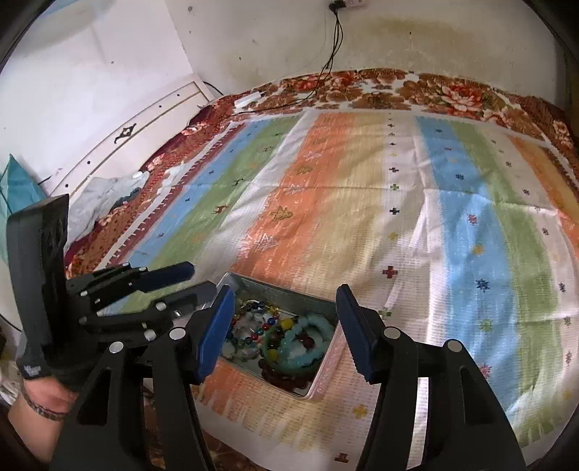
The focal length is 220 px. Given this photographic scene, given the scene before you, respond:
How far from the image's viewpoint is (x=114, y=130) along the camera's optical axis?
2.376ft

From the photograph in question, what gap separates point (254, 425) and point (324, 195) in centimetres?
37.0

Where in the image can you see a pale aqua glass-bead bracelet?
(308, 344)

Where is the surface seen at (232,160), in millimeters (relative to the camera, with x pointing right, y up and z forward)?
(-160, 219, 595)

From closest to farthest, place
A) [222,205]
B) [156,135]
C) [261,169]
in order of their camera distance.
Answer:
[222,205] → [261,169] → [156,135]

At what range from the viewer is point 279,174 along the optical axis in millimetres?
481

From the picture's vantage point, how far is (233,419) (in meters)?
0.18

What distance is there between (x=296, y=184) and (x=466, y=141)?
48.3 cm

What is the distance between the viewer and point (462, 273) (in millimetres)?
228

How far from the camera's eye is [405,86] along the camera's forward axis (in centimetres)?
65.2

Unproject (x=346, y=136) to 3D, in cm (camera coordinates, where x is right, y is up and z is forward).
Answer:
(15.2, 26.4, 52.8)

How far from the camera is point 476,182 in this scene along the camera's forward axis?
12.25 inches

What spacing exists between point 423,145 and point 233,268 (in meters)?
0.50

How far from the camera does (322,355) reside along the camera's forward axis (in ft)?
0.69

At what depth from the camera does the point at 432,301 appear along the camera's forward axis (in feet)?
0.71

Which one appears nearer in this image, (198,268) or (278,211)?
(198,268)

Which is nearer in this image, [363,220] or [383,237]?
[383,237]

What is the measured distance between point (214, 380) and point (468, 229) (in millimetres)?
415
